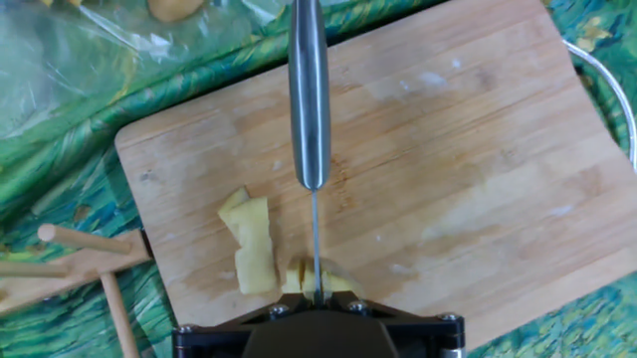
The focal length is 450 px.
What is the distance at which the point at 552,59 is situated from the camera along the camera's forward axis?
325mm

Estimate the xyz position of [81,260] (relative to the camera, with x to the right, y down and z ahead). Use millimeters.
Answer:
(-155, 48, 289)

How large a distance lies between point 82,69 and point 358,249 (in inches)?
9.55

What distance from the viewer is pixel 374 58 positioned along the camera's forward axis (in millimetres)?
320

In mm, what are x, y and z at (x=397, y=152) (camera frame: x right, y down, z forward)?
(51, -22, 307)

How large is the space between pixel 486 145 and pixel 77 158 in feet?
0.91

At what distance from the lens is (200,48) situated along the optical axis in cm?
33.5

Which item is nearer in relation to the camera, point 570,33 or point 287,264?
point 287,264

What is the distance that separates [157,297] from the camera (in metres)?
0.29

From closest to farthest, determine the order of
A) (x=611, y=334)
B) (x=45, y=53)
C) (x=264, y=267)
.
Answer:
(x=264, y=267) → (x=611, y=334) → (x=45, y=53)

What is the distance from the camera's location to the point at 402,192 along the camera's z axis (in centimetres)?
30.2

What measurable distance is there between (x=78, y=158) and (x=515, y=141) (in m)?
0.30

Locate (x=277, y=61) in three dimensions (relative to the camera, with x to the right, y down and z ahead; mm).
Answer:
(-32, -87, 316)

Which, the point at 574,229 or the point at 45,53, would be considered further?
the point at 45,53

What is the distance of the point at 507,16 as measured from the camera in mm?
329

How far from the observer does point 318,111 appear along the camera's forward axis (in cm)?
16.9

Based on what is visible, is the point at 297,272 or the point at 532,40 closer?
the point at 297,272

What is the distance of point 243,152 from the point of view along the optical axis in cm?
30.4

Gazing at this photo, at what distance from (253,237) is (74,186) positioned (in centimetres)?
13.4

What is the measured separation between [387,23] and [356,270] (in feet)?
0.59

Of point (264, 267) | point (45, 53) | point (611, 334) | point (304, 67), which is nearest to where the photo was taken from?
point (304, 67)

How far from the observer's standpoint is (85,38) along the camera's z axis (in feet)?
1.11

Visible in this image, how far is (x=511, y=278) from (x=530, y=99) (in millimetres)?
126
